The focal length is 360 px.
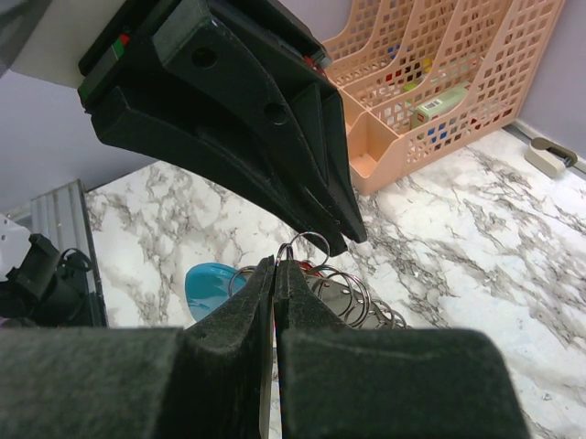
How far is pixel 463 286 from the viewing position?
458 millimetres

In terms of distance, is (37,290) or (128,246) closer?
(37,290)

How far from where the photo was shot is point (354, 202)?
0.18m

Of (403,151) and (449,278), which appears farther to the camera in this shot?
(403,151)

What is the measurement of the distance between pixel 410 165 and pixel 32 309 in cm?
56.5

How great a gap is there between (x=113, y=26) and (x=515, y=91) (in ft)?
2.08

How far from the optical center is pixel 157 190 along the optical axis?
25.77 inches

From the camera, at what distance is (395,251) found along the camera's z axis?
1.654 ft

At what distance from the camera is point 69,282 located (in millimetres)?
534

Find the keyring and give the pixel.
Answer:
(343, 288)

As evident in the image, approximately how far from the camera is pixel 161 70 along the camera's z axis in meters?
0.12

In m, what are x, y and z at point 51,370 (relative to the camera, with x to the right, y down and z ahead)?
(-0.022, 0.013, 0.032)

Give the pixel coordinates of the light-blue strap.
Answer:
(206,285)

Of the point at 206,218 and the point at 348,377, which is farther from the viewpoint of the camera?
the point at 206,218

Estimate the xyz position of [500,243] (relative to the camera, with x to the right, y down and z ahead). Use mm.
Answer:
(280, 31, 487)

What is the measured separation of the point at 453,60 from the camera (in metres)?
0.58

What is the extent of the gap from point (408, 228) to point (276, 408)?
1.617 ft

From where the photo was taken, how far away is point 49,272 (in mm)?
446

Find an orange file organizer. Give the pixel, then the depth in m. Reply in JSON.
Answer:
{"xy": [439, 82], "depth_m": 0.598}

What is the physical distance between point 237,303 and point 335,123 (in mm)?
120
